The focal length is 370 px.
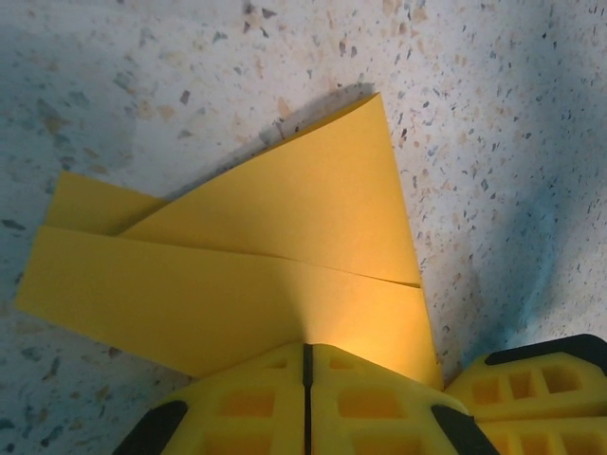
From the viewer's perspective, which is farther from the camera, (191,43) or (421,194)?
(421,194)

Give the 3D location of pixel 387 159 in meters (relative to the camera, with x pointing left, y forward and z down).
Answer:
(-0.021, 0.092, -0.017)

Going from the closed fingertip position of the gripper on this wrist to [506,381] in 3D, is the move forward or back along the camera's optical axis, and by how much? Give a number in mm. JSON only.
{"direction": "forward", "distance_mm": 34}

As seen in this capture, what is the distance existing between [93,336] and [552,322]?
20.9 cm

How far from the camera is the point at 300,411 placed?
0.061 metres

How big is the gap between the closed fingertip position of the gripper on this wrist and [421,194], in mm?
56

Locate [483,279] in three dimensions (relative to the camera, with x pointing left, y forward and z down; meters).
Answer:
(-0.067, 0.138, 0.020)

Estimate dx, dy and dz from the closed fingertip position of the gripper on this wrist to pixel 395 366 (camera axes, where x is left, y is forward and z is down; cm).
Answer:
(-2.8, 2.3, 1.0)

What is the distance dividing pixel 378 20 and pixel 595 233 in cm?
18.3

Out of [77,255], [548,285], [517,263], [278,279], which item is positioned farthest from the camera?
[548,285]

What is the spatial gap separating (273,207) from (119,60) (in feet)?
0.123

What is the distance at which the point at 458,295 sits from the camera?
13.1 cm

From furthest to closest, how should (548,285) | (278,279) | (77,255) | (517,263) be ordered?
(548,285) → (517,263) → (278,279) → (77,255)

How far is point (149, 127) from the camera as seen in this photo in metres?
0.062

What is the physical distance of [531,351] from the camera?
13.2 centimetres

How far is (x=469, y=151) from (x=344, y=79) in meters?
0.053

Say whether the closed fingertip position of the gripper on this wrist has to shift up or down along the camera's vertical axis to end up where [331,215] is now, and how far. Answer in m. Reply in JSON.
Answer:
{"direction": "up", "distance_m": 0.037}

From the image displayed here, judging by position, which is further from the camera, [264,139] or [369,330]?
[369,330]

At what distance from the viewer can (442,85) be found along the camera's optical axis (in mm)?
100

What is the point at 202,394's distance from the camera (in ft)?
0.216

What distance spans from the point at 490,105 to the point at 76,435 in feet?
0.442

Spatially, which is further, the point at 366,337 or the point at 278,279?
the point at 366,337

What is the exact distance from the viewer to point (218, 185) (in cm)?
7.0

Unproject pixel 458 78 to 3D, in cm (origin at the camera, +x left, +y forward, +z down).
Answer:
(-4.3, 10.3, -4.2)

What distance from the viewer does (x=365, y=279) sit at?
3.86 inches

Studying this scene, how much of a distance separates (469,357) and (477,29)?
118mm

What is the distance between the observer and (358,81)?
84mm
